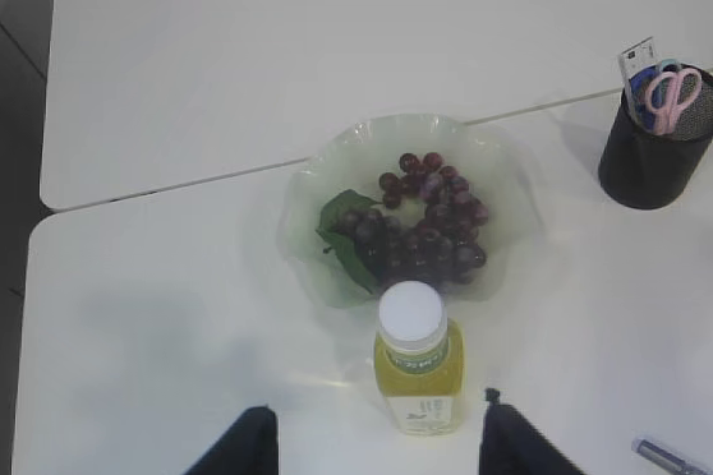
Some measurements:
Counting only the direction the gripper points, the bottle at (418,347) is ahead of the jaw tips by 0.224 m.
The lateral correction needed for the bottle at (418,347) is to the right.
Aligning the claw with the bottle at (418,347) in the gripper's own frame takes 0.026 m right and 0.090 m down.
